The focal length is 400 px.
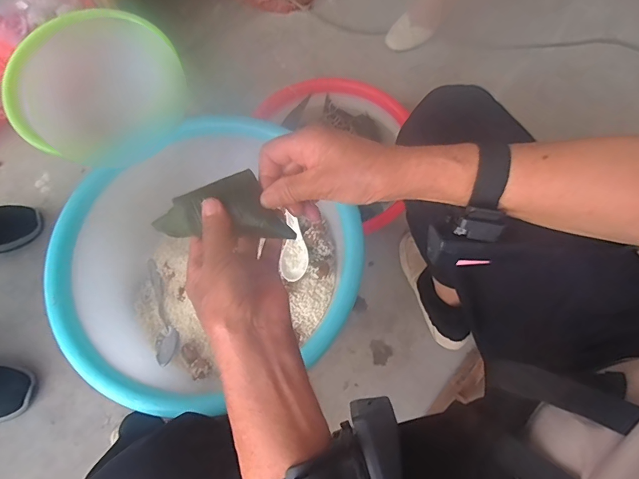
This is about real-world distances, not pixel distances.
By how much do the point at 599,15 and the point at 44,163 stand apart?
151.1cm

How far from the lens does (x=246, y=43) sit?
1084mm

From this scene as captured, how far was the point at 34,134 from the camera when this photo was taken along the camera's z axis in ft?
2.795

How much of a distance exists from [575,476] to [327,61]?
1022mm

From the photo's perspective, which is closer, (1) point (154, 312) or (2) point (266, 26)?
(1) point (154, 312)

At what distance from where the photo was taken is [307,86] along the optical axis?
87.5 centimetres

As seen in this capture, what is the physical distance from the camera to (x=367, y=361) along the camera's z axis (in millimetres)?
781

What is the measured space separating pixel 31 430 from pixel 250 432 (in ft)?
2.368

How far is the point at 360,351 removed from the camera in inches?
31.04

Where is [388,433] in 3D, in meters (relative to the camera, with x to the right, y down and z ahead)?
(0.047, 0.132, 0.273)

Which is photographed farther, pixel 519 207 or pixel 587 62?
pixel 587 62

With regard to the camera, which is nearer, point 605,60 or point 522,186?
point 522,186

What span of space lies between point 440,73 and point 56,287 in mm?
1008

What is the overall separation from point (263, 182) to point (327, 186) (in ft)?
0.205

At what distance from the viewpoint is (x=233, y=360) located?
264 millimetres

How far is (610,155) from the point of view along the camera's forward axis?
267mm

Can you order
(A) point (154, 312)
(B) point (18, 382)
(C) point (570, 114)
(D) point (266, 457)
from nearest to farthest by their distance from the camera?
1. (D) point (266, 457)
2. (A) point (154, 312)
3. (B) point (18, 382)
4. (C) point (570, 114)

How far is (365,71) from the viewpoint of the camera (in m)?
1.074

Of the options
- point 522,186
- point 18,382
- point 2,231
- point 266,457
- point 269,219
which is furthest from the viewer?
point 2,231

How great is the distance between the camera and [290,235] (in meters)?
0.335

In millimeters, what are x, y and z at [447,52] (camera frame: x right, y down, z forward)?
(341, -495, 1066)

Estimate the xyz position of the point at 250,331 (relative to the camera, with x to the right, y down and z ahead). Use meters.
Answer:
(-0.047, 0.063, 0.274)

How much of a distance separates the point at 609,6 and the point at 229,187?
1.320 metres
